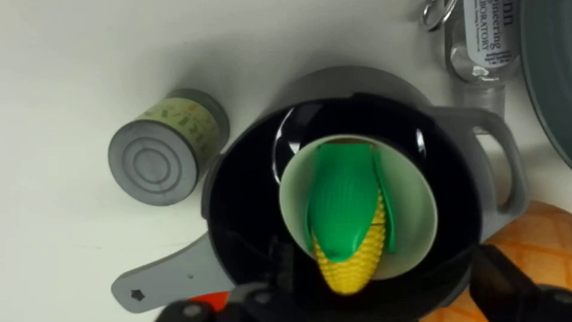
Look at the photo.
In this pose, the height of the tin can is 64 mm.
